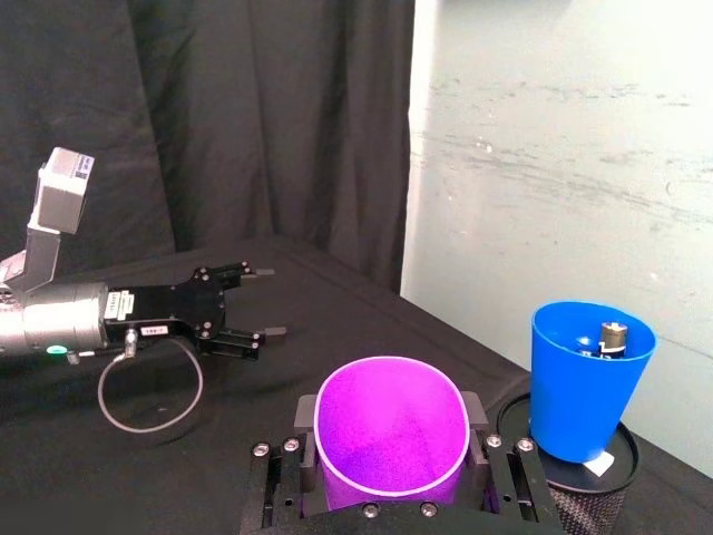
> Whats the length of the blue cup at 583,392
9.1 cm.
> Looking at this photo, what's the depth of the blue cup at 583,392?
Depth: 23.0 cm.
